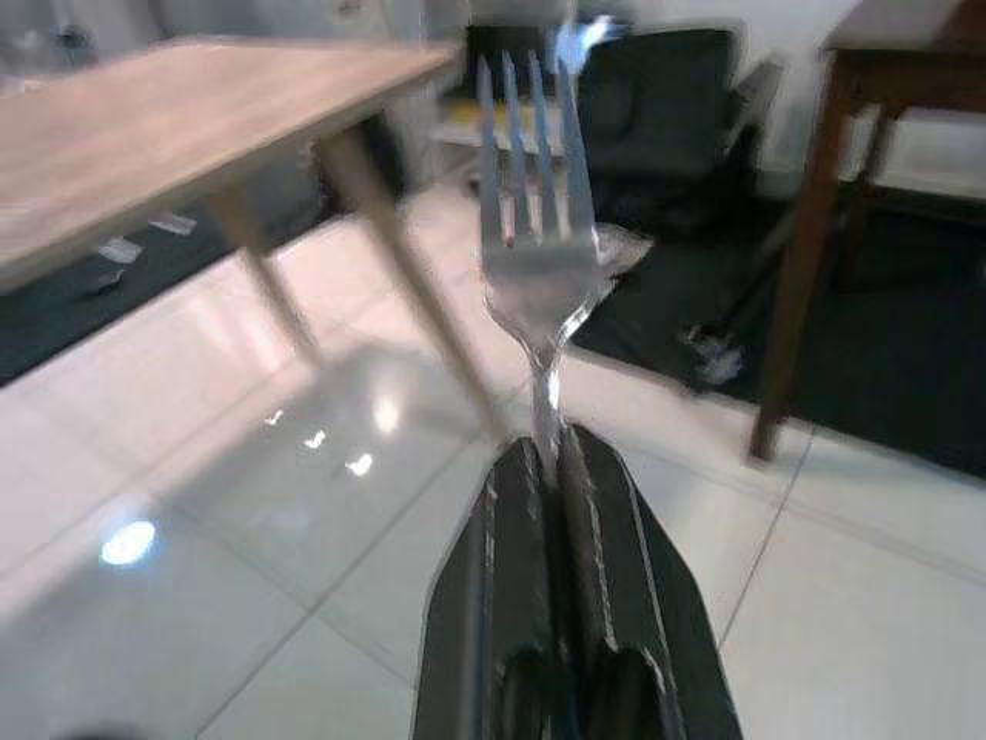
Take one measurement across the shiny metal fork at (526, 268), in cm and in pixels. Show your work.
Actual span ≈ 2.2 cm
Edges: (485, 276), (599, 256)
Apparent span = √((599 - 485)² + (276 - 256)²) = 116 px
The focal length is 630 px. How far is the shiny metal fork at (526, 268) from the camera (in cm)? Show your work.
Depth = focal length × actual span / apparent span = 630 × 2.2 / 116 = 11.9 cm
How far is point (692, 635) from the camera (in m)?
0.066
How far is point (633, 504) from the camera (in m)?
0.079
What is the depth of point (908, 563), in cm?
84.3
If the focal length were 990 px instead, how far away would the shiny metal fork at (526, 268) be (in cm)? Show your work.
Depth = focal length × actual span / apparent span = 990 × 2.2 / 116 = 18.8 cm
